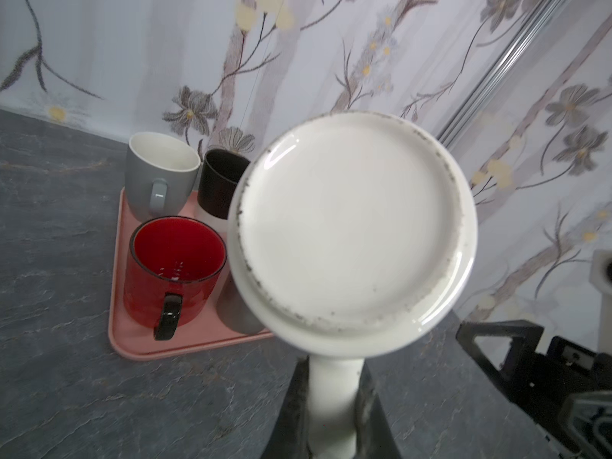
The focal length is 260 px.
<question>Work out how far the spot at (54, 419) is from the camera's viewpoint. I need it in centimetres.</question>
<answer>I'd say 22.5 centimetres.</answer>
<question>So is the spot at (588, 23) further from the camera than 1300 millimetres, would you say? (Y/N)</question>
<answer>N</answer>
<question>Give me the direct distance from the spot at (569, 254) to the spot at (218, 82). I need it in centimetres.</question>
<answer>About 84.4 centimetres, straight-line.</answer>
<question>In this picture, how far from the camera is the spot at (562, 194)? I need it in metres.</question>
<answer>0.546 metres, roughly.</answer>
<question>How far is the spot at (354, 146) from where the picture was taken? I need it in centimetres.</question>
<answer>Looks like 8.4 centimetres.</answer>
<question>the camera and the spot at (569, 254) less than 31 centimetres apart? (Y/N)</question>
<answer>N</answer>
